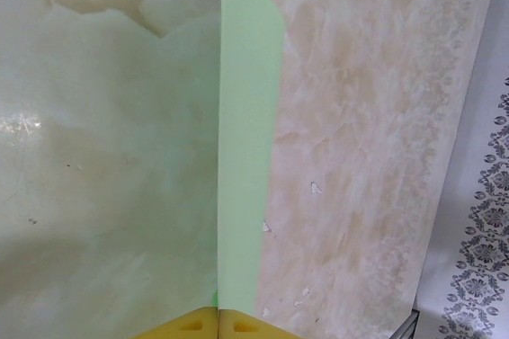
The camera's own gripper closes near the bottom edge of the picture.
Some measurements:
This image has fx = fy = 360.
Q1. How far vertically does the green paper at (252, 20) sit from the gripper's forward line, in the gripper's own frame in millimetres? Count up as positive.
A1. +74

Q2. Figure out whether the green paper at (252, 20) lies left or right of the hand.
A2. right

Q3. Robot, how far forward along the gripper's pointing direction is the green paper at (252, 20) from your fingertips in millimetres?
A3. 89

